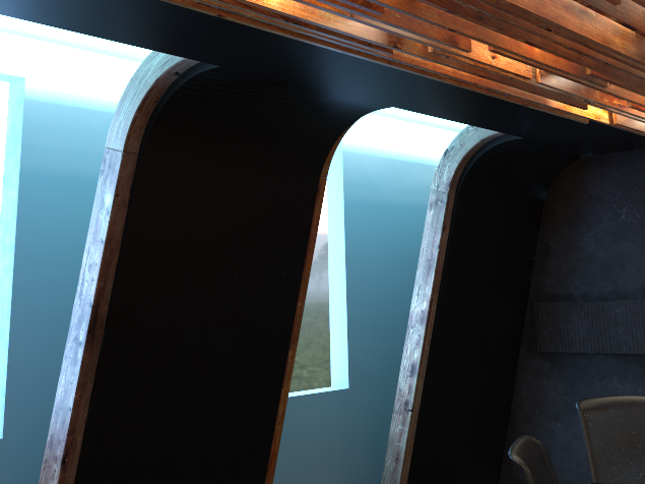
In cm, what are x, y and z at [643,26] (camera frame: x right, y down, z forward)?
(136, -90, 369)

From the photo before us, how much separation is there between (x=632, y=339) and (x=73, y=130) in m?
5.11

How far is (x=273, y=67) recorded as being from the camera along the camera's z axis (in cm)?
466

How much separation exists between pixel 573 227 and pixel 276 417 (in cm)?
364

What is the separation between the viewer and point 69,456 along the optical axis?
517cm

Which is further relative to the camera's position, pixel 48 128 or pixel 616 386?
pixel 616 386

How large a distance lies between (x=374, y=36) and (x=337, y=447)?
5.00m

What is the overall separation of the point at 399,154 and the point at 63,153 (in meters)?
3.92

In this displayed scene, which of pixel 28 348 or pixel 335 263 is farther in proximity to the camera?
pixel 335 263

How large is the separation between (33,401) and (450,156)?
12.1 ft

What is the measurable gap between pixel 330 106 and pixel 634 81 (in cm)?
186

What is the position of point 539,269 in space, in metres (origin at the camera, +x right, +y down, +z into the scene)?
(2.07, 0.25, 8.72)

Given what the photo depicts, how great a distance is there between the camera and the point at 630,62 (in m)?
4.27

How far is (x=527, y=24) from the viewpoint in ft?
12.0

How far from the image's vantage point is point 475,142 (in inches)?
287

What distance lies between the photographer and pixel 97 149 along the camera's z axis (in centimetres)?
622

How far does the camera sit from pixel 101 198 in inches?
199

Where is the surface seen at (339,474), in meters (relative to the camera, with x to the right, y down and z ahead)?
(0.14, 1.91, 8.05)

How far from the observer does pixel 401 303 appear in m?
8.87

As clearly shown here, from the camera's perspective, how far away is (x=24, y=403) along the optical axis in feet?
19.0

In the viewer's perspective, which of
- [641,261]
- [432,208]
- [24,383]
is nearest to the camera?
[24,383]

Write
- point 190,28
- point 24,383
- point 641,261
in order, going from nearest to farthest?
point 190,28 → point 24,383 → point 641,261

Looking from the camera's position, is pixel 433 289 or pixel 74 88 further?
pixel 433 289
